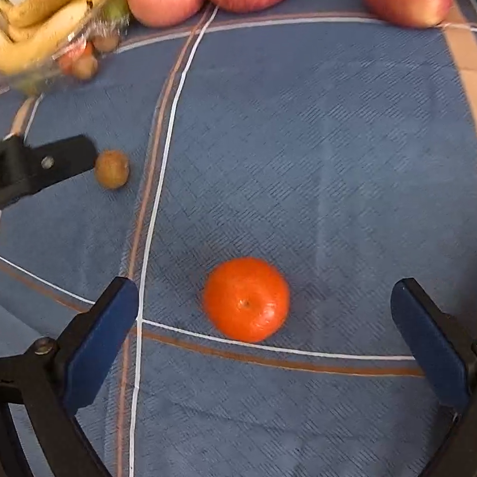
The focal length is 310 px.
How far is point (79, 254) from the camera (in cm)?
18.7
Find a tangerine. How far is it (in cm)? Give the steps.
Location: (245, 298)
Edges: (213, 324), (280, 273)
Size in pixels = sqrt((280 - 213)^2 + (324 - 273)^2) = 84 px
True size ≈ 3.7 cm
Distance from the camera = focal length * true size / size in pixels = 310 * 3.7 / 84 = 13.7 cm
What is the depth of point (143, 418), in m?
0.14
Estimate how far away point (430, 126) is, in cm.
15.4
